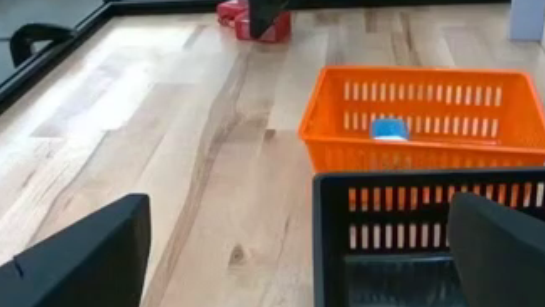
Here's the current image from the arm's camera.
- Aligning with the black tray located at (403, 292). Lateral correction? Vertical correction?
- Adjust 7.3 cm right and 13.8 cm down.
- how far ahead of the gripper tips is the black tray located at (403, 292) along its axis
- The black tray located at (403, 292) is 15.2 cm ahead.
